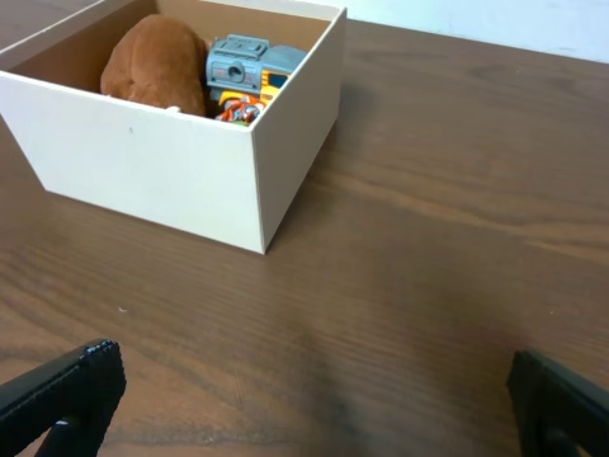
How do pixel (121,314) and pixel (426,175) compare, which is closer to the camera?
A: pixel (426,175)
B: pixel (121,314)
B
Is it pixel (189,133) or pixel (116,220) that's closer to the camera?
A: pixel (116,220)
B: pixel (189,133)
B
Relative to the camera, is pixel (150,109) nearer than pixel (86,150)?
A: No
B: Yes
B
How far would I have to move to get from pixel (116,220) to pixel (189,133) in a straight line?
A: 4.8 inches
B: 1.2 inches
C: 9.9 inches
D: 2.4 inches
A
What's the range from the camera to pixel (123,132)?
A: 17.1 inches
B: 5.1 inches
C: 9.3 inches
C
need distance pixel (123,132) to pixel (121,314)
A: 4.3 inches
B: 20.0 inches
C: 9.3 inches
A
